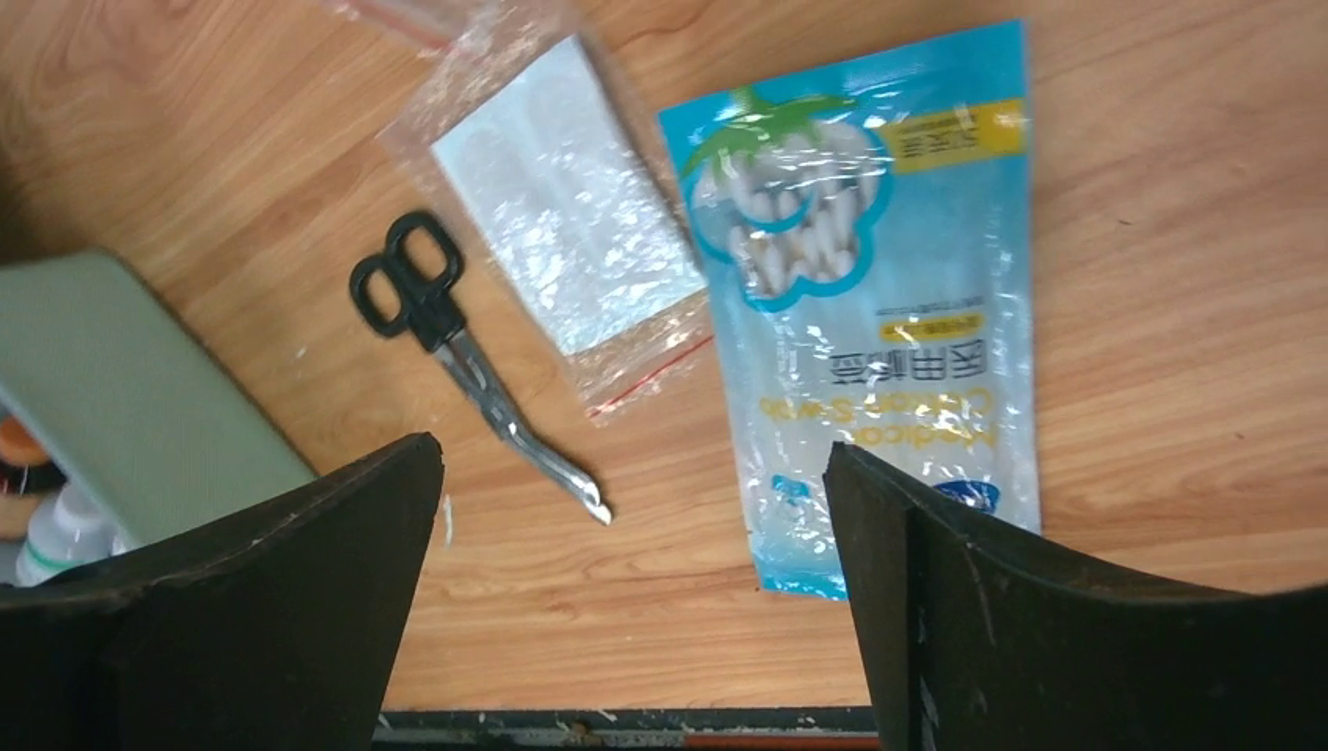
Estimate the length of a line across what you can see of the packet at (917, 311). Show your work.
Physical size ≈ 8.8 cm
Endpoints: (719, 354), (1030, 288)
Size in pixels = √((1030 − 719)² + (354 − 288)²) = 318 px
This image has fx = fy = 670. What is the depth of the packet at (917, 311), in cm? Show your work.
Distance from the camera = focal length × physical size ÷ size in pixels = 670 × 8.8 ÷ 318 = 18.5 cm
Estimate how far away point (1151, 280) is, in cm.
17.0
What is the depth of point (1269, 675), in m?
0.044
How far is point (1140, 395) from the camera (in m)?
0.181
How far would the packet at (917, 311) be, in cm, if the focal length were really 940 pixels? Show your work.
Distance from the camera = focal length × physical size ÷ size in pixels = 940 × 8.8 ÷ 318 = 26.0 cm
